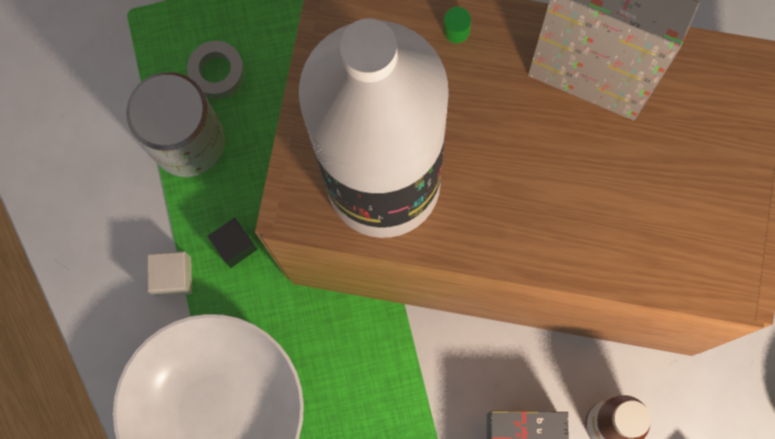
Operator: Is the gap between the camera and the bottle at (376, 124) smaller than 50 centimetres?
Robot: No
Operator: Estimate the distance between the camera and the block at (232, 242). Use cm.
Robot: 114.5 centimetres
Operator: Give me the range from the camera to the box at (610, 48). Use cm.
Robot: 83.0 centimetres
